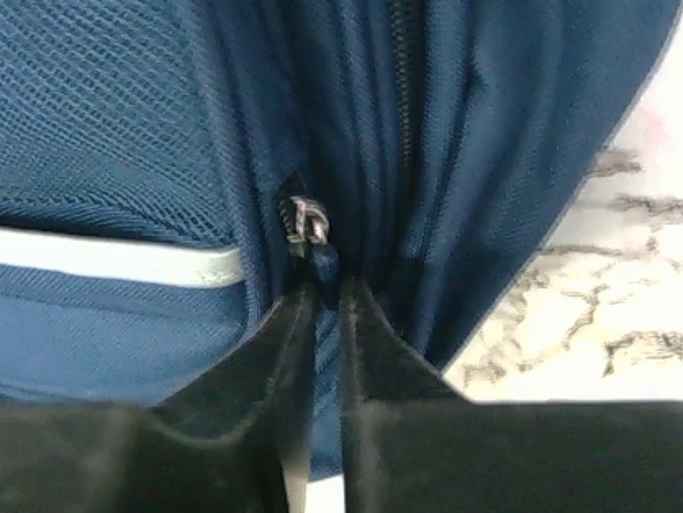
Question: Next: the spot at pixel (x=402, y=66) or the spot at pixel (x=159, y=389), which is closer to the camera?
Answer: The spot at pixel (x=402, y=66)

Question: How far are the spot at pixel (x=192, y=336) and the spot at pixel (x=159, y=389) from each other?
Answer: 3.0 cm

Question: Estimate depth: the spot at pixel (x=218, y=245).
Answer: 13.9 cm

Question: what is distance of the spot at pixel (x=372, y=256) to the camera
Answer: 15.7 cm

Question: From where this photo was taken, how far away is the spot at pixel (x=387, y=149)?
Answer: 14.1 cm

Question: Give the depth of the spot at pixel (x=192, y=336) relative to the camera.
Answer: 16.6 cm

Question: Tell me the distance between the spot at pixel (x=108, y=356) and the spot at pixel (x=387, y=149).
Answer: 9.7 cm

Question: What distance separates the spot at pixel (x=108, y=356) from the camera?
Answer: 17.9 cm

